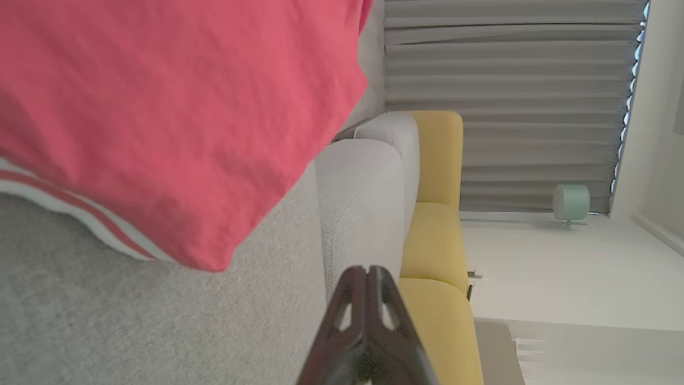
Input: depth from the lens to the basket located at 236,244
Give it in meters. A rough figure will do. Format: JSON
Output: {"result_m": null}
